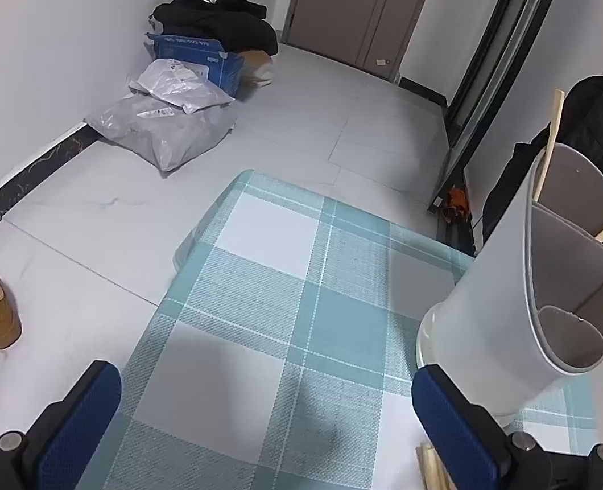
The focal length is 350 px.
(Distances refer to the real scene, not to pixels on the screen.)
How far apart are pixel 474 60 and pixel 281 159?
5.136 feet

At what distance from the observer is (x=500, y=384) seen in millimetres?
175

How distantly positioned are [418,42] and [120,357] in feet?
8.050

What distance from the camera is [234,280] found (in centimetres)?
24.8

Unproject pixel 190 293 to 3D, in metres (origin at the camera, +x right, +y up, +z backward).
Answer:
(-0.075, -0.033, -0.229)

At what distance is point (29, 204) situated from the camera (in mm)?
736

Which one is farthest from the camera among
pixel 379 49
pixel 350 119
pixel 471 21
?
pixel 379 49

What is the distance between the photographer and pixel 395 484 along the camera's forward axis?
177mm

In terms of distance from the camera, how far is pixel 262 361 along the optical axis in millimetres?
213

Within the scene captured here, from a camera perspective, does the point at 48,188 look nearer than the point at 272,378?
No

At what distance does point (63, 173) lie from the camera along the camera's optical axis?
33.11 inches

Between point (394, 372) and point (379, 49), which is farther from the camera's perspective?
point (379, 49)

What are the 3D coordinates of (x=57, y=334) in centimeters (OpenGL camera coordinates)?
(-47.5, -17.0, -55.2)

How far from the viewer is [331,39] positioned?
2196 millimetres

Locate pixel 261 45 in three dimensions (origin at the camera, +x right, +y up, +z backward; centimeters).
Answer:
(-13.4, 78.4, -121.6)

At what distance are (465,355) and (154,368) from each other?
0.189m

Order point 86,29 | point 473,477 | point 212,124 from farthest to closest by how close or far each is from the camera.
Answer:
point 212,124 > point 86,29 > point 473,477

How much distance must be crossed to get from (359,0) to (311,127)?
53.46 inches

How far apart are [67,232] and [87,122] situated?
1.346 feet

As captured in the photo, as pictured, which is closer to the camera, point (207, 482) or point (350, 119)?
point (207, 482)

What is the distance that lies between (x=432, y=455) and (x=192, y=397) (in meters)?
0.160

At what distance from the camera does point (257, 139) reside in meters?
1.210

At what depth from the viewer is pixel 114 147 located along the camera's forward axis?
0.975 meters
